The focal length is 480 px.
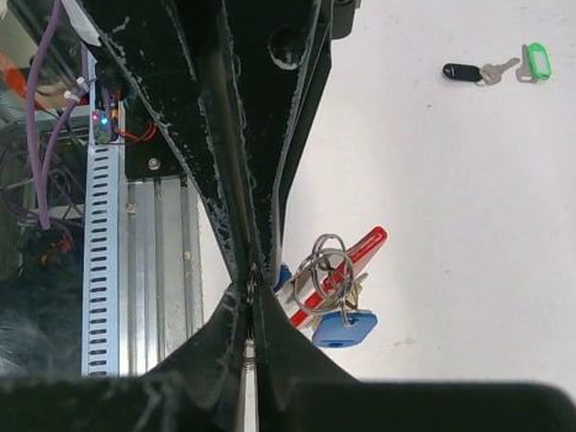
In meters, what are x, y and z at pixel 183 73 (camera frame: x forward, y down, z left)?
(0.103, -0.031, 0.023)

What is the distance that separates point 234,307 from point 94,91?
0.55 metres

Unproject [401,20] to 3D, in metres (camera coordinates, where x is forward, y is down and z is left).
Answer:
(0.607, -0.240, -0.138)

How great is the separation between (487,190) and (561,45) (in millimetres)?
215

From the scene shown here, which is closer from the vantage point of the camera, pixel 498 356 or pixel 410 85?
pixel 498 356

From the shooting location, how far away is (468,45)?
1.950ft

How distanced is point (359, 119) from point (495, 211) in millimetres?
178

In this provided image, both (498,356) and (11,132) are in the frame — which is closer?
(498,356)

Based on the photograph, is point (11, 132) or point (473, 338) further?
point (11, 132)

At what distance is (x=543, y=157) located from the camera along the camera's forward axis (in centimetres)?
54.3

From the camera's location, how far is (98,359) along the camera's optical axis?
469 millimetres

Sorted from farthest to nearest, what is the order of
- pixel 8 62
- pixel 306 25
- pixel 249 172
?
pixel 8 62, pixel 249 172, pixel 306 25

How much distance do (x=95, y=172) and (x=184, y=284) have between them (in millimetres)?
172

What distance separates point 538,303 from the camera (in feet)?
1.60

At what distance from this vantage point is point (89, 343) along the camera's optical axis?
47.5cm

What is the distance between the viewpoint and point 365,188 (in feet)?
1.74

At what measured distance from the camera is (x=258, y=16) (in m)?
0.09

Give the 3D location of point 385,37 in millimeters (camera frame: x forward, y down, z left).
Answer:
(598, -216, -117)

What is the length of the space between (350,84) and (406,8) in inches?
5.21

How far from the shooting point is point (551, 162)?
0.54 m

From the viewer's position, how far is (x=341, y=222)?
1.696 feet

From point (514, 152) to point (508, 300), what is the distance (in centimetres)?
16.6

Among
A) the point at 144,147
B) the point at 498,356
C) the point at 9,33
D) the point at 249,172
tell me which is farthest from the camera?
the point at 9,33
